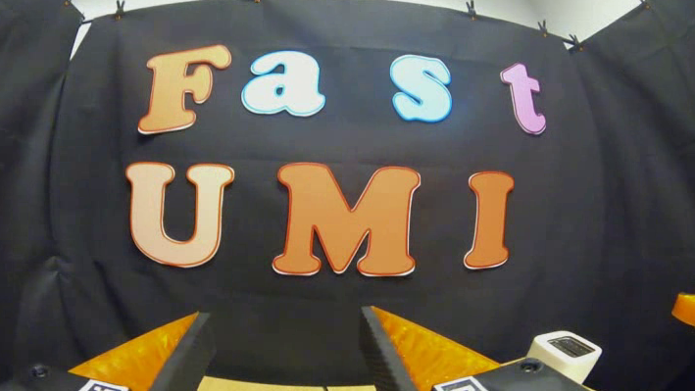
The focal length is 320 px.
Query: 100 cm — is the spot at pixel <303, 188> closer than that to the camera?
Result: yes
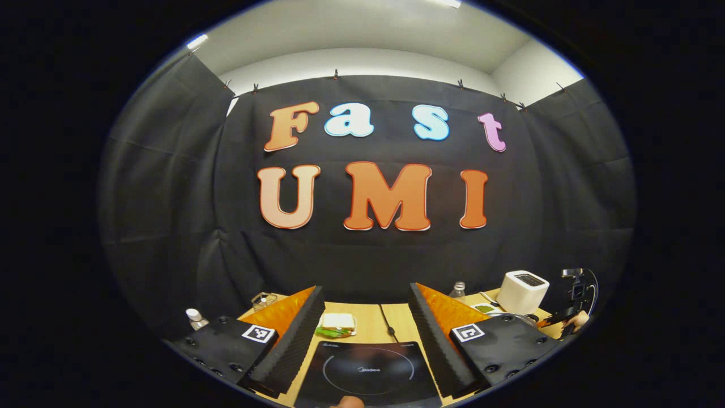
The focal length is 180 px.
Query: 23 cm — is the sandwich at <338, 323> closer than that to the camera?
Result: no
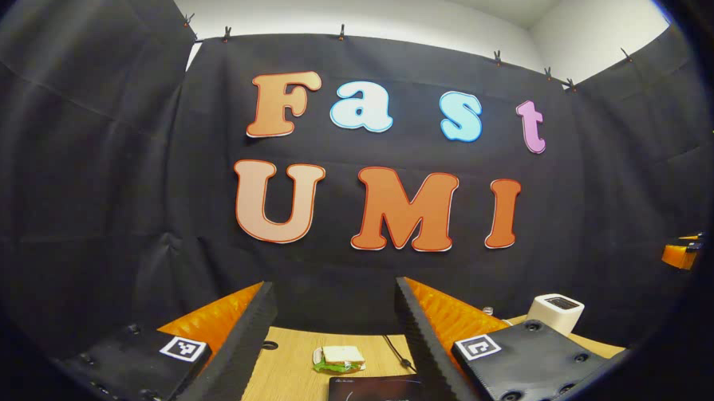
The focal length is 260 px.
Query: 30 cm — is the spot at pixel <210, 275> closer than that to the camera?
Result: no
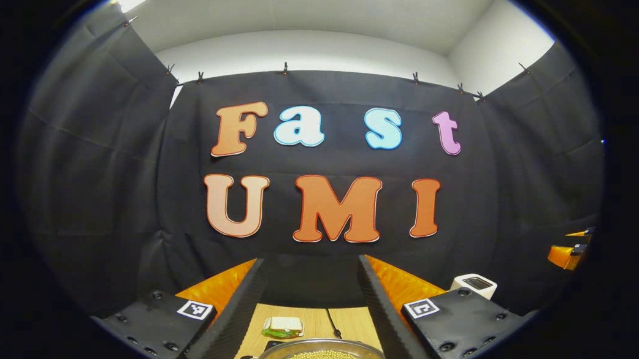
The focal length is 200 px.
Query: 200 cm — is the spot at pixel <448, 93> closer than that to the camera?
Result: yes
